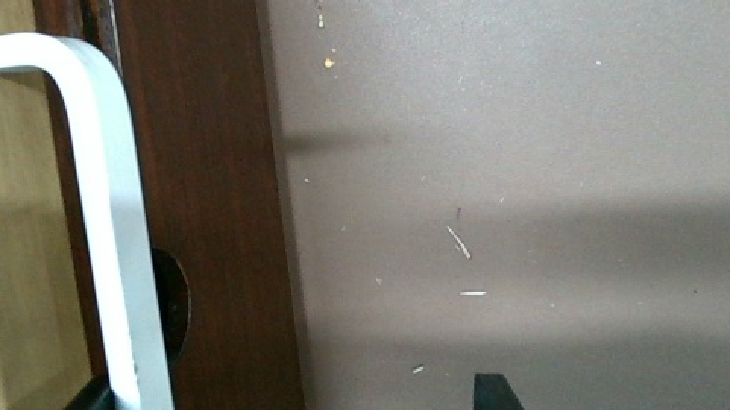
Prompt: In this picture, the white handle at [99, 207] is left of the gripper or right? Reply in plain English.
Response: For the white handle at [99, 207], it's left.

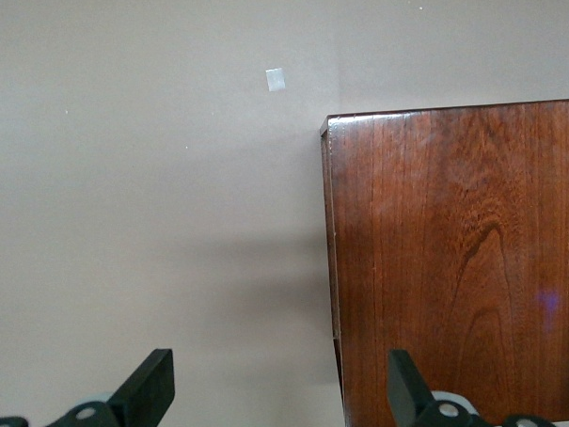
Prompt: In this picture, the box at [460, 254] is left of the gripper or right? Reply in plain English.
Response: For the box at [460, 254], it's right.

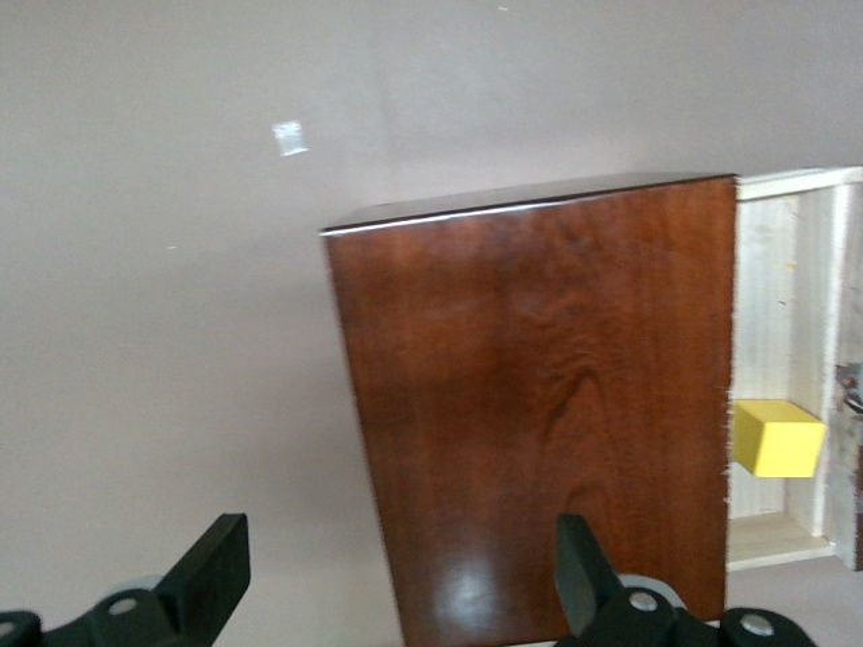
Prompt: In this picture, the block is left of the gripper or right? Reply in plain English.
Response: For the block, it's right.

